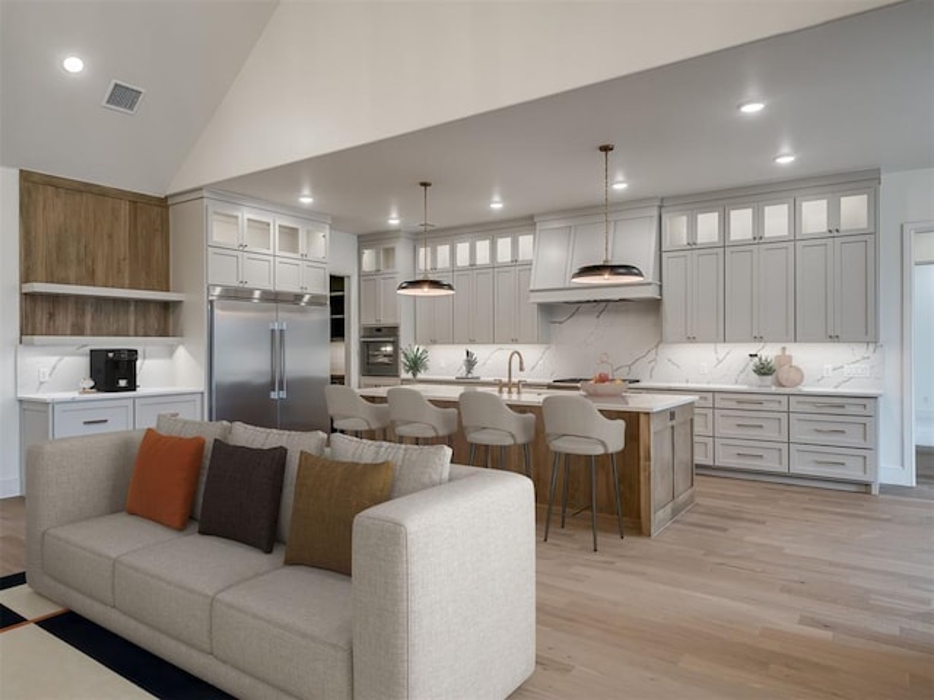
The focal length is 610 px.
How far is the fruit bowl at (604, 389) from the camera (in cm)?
438.3
